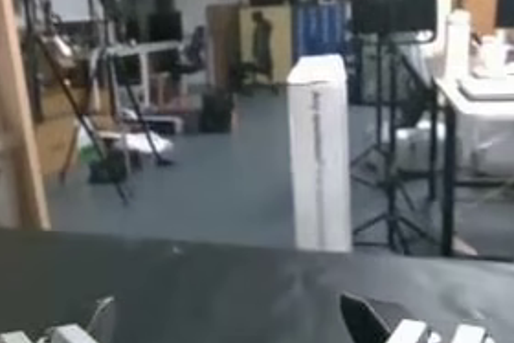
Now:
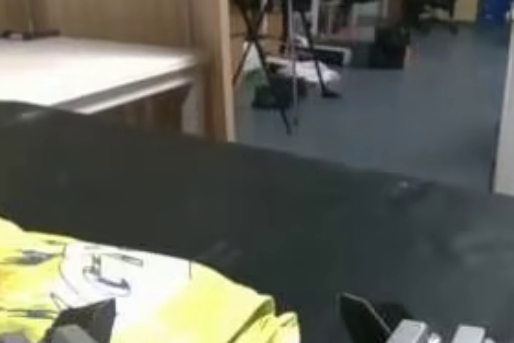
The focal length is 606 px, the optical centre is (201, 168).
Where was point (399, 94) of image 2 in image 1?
[227, 156]
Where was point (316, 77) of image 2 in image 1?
[149, 148]
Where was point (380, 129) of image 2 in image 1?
[213, 191]
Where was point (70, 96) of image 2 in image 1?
out of view
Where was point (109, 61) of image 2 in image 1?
out of view
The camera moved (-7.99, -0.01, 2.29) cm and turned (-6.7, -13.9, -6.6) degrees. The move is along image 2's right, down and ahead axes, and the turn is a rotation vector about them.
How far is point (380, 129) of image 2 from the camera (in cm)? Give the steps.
In image 1: (213, 191)
Lens distortion: small
With the camera's turn undone = (213, 191) rotated by (6.7, 13.9, 6.6) degrees = (365, 129)
Disparity in x = 365 − 380 = -15 px
Pixels from centre = 365 − 201 = 164 px
Depth = (focal length × move right − pixels from centre × move ahead) / disparity = (606 × (-7.99) − 164 × 2.29) / (-15) = (-4841.94 − 375.56) / (-15) = -5217.5 / (-15) = 347.8 cm
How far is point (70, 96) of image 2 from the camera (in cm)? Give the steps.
In image 1: out of view, so can't triangulate
Estimated depth ≈ 109.1 cm
